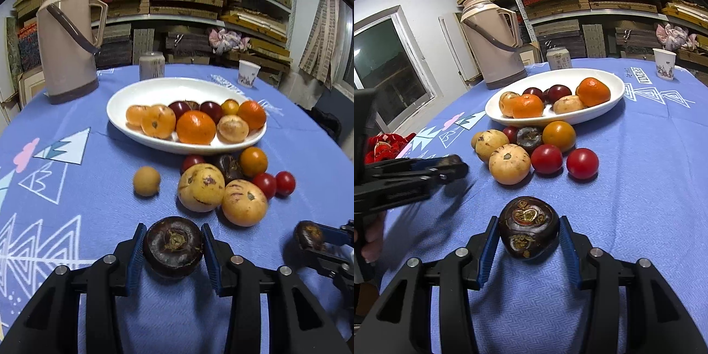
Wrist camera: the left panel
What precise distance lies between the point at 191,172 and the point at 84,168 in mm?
136

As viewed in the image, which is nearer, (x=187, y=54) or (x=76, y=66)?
(x=76, y=66)

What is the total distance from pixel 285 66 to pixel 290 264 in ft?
5.975

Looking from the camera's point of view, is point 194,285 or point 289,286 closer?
point 289,286

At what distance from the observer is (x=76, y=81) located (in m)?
0.321

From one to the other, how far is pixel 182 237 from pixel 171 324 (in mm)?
75

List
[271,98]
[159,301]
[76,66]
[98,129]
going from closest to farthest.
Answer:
[159,301] < [98,129] < [76,66] < [271,98]

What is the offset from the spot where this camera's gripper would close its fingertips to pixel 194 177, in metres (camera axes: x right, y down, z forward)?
(0.017, -0.041, 0.011)

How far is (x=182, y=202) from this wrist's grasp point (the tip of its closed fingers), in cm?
2.9

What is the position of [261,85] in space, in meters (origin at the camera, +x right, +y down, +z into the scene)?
(0.322, -0.353, 0.510)

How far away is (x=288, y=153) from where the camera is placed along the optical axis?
244 mm

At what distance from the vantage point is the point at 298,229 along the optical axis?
0.394 ft

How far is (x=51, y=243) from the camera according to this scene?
0.398 ft

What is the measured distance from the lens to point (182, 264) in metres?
0.091

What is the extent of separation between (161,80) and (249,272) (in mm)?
366

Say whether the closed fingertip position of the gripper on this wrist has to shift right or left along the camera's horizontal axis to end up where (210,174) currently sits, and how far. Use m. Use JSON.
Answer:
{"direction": "right", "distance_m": 0.030}

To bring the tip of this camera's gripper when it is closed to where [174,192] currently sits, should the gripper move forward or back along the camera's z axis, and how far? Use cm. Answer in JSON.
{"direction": "forward", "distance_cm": 4.6}

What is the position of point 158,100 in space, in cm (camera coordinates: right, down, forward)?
(-3.6, -15.3, 30.6)

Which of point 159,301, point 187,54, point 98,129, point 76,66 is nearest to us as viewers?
point 159,301

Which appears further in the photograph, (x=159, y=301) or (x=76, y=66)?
(x=76, y=66)

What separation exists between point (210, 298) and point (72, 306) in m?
0.104

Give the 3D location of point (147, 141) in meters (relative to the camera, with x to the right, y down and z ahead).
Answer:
(-0.030, -0.038, 0.172)

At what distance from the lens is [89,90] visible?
1.184 feet

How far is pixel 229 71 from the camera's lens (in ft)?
1.941

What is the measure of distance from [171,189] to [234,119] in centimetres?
13.1

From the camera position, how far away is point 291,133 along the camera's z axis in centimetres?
29.2

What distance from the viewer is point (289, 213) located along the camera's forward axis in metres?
0.166
